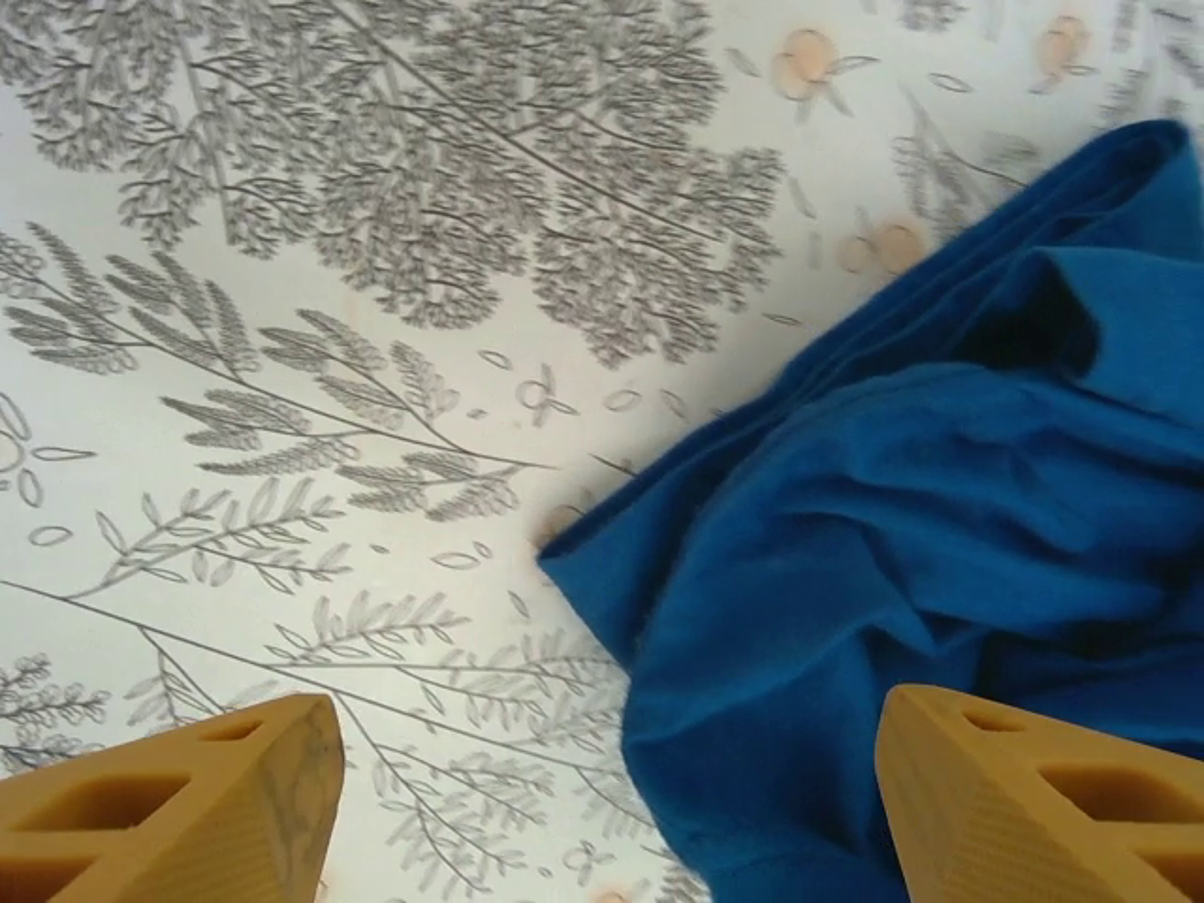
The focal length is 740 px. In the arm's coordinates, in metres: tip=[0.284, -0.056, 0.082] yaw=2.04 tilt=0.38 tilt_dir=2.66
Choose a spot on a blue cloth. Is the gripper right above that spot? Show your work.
Blue cloth: at (939, 565)
Where the gripper would land: (501, 541)
Error right in the picture ≈ 0.095 m
Error up in the picture ≈ -0.009 m
Picture right, in the arm's axes = (cos(yaw), sin(yaw)) = (cos(2.04), sin(2.04)) = (-0.452, 0.892)
Picture up, in the arm's axes = (-sin(yaw), cos(yaw)) = (-0.892, -0.452)
Move = error right × picture right + error up × picture up = 0.095 × (-0.452, 0.892) + (-0.009) × (-0.892, -0.452) = (-0.035, 0.089) m
New position = tip + move = (0.284, -0.056) + (-0.035, 0.089) = (0.249, 0.033) m
Length of the move = √((-0.035)² + 0.089²) = 0.096 m
Lined up (within 0.02 m)? 0.096 ≥ 0.02, so no
